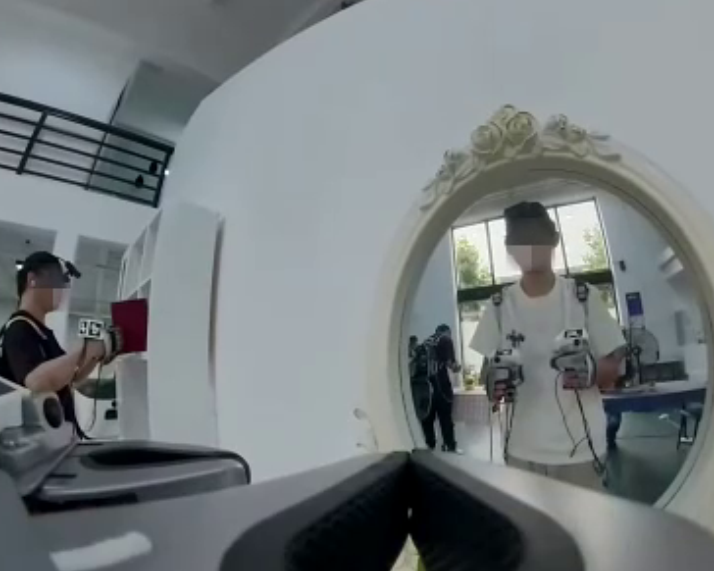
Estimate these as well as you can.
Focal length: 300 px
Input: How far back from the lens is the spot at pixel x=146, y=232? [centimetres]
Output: 125.7 centimetres
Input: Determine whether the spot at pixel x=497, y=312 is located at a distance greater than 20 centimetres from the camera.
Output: yes
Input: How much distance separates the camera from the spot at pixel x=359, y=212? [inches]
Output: 22.9 inches
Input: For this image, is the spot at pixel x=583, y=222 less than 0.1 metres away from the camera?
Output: no
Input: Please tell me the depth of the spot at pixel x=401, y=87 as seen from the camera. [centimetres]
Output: 57.5 centimetres
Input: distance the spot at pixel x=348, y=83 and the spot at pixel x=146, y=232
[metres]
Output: 1.121 metres
